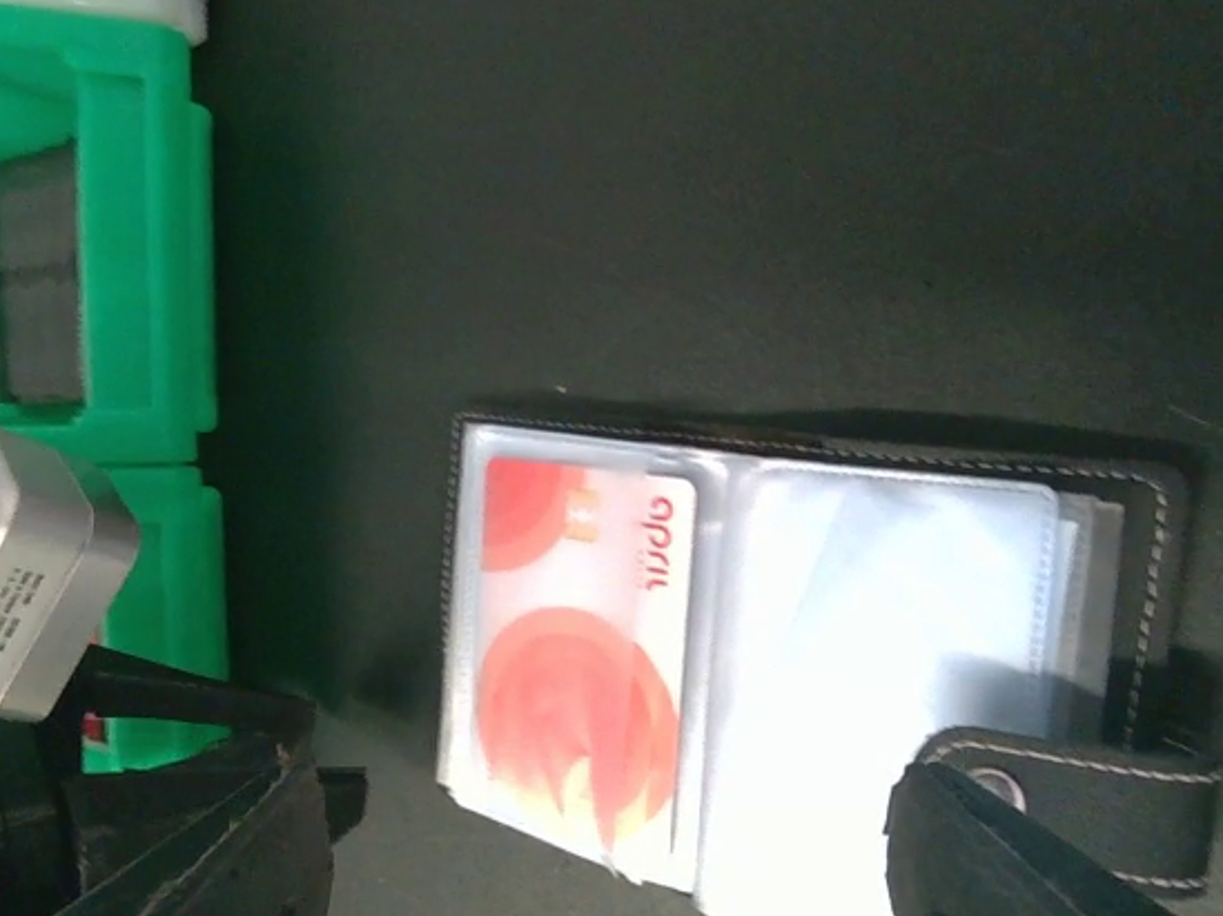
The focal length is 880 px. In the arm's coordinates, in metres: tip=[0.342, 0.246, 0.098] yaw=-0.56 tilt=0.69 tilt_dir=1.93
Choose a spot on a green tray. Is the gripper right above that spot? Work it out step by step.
Green tray: at (128, 261)
Spot straight below the gripper: (844, 664)
Offset right in the image ≈ -0.193 m
Offset up in the image ≈ 0.094 m
Image right, in the arm's axes = (cos(yaw), sin(yaw)) = (cos(-0.56), sin(-0.56)) = (0.847, -0.531)
Image up, in the arm's axes = (-sin(yaw), cos(yaw)) = (0.531, 0.847)
Move = offset right × image right + offset up × image up = -0.193 × (0.847, -0.531) + 0.094 × (0.531, 0.847) = (-0.114, 0.182) m
New position = tip + move = (0.342, 0.246) + (-0.114, 0.182) = (0.228, 0.428) m
Length of the move = √((-0.114)² + 0.182²) = 0.215 m
Lined up (within 0.02 m)? 0.215 ≥ 0.02, so no
